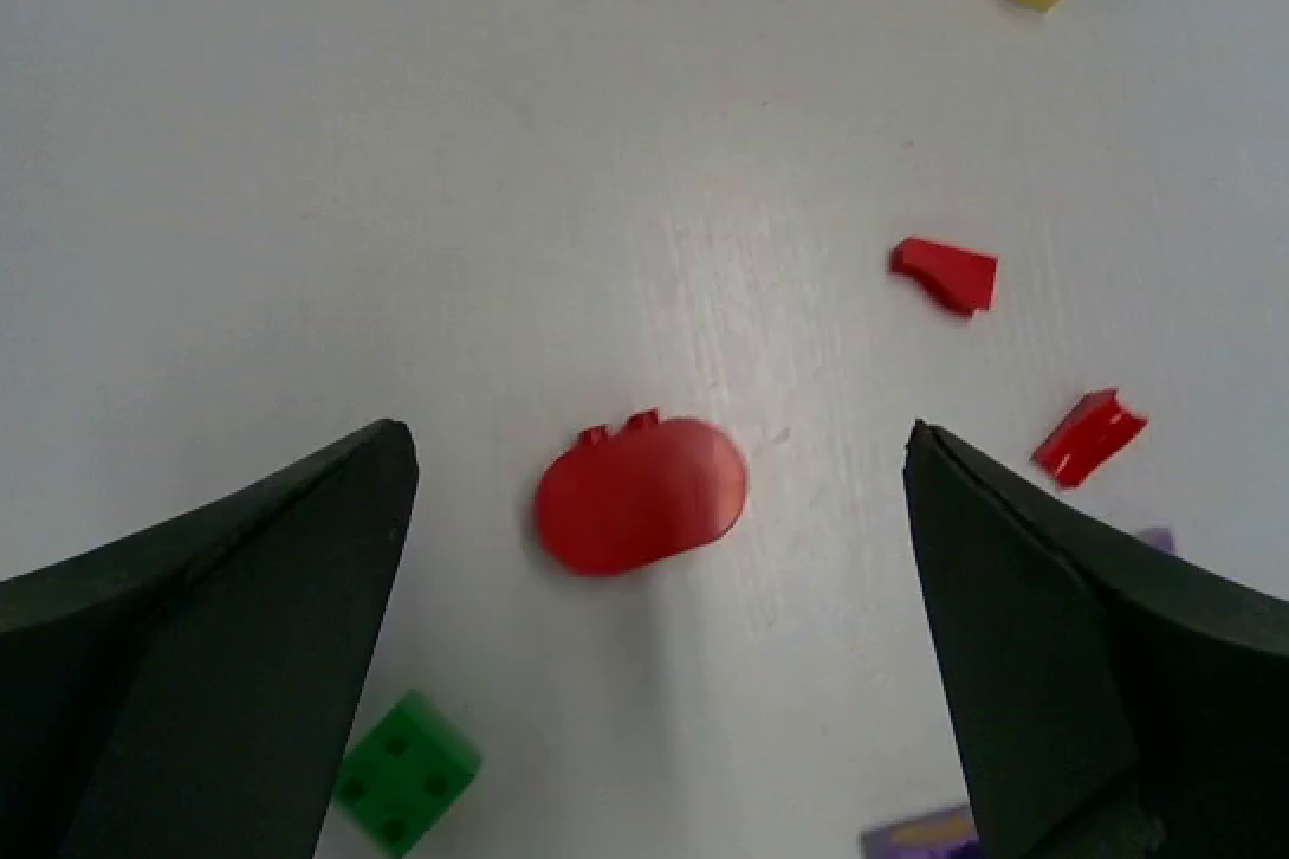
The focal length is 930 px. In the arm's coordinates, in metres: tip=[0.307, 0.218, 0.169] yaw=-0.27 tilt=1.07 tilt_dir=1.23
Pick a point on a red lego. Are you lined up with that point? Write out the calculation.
Red lego: pixel (639, 498)
Where the gripper would land if it went straight down: (616, 475)
Error right in the picture: about 0.007 m
Error up in the picture: about -0.006 m
Picture right, in the arm's axes = (cos(yaw), sin(yaw)) = (cos(-0.27), sin(-0.27)) = (0.964, -0.267)
Picture up, in the arm's axes = (-sin(yaw), cos(yaw)) = (0.267, 0.964)
Move = error right * picture right + error up * picture up = 0.007 * (0.964, -0.267) + (-0.006) * (0.267, 0.964) = (0.005, -0.008) m
New position = tip + move = (0.307, 0.218) + (0.005, -0.008) = (0.312, 0.210) m
Length of the move = sqrt(0.005^2 + (-0.008)^2) = 0.009 m
Lined up (within 0.02 m)? 0.009 < 0.02, so yes
